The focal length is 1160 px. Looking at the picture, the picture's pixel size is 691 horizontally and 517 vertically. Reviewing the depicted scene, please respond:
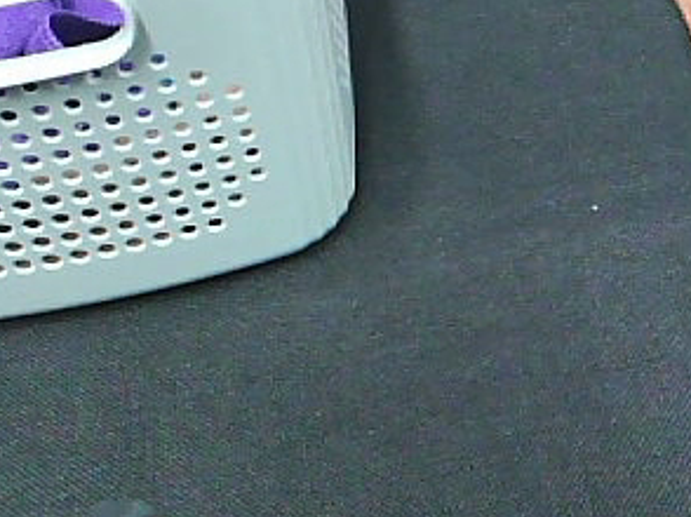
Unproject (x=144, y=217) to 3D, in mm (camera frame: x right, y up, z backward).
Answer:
(-72, 15, -434)

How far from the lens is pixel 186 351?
45.3cm

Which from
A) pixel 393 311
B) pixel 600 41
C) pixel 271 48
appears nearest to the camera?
pixel 271 48

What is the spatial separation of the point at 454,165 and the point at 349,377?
0.383 feet

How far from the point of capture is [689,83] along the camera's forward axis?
51.6 centimetres

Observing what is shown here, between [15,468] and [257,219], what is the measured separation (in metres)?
0.12

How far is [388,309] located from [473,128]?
0.11 m

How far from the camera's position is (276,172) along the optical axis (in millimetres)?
432

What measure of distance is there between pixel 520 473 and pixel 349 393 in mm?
72

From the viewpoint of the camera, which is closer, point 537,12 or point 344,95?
point 344,95

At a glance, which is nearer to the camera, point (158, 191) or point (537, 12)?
point (158, 191)

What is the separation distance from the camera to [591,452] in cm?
39.8

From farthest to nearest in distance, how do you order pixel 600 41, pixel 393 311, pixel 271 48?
pixel 600 41 → pixel 393 311 → pixel 271 48

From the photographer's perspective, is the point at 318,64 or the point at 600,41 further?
the point at 600,41

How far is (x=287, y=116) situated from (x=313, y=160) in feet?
0.09

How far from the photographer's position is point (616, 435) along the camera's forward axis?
15.78 inches

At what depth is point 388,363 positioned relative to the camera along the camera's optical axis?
1.428ft

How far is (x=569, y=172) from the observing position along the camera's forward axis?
19.26 inches

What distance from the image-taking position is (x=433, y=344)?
438 millimetres

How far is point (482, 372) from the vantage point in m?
0.43

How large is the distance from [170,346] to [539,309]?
14.3 cm

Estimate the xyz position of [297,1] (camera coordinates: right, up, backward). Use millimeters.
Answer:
(-15, 85, -387)

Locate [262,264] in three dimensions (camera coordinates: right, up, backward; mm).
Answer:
(-33, -2, -476)
